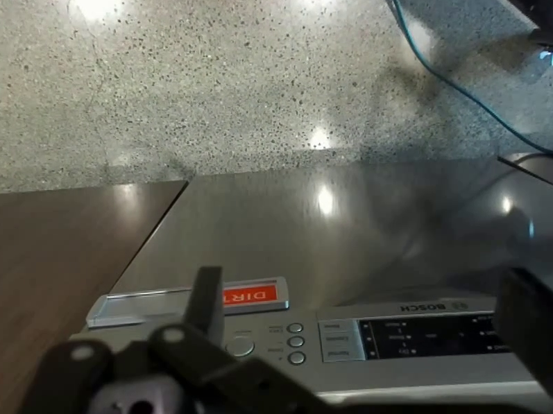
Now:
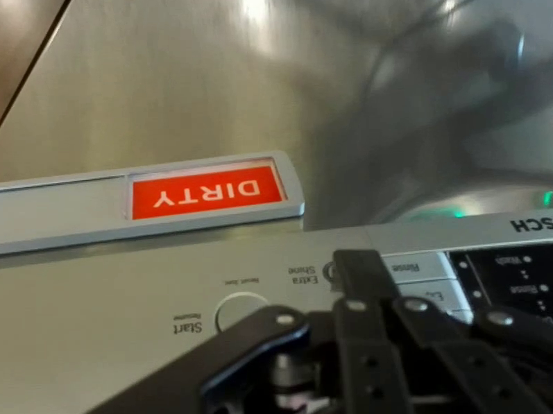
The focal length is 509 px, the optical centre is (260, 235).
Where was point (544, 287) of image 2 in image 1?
[408, 336]
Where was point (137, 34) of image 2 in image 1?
[213, 221]
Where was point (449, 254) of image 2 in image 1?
[359, 320]
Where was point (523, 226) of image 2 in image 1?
[407, 308]
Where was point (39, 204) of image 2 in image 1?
[144, 301]
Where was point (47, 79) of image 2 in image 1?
[155, 246]
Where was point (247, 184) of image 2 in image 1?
[259, 293]
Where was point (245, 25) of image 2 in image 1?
[285, 214]
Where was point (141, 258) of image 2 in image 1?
hidden
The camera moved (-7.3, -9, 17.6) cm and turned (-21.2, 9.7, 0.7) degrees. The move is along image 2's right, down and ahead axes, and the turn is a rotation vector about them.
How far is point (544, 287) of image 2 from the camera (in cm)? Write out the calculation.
Same point in image 1: (408, 336)
Lens distortion: small
With the camera's turn undone = (408, 336) rotated by (21.2, -9.7, -0.7) degrees = (317, 144)
Disparity in x = 317 - 544 = -227 px
Pixels from centre = 317 - 260 = 57 px
Depth = (focal length * move right - pixels from centre * move ahead) / disparity = (509 * (-7.3) - 57 * 17.6) / (-227) = (-3715.7 - 1003.2) / (-227) = -4718.9 / (-227) = 20.8 cm
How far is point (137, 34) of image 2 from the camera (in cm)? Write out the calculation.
Same point in image 1: (213, 221)
Lens distortion: small
With the camera's turn undone = (213, 221) rotated by (21.2, -9.7, -0.7) degrees = (113, 18)
Disparity in x = 113 - 137 = -24 px
Pixels from centre = 113 - 260 = -147 px
Depth = (focal length * move right - pixels from centre * move ahead) / disparity = (509 * (-7.3) - (-147) * 17.6) / (-24) = (-3715.7 - (-2587.2)) / (-24) = -1128.5 / (-24) = 47.0 cm
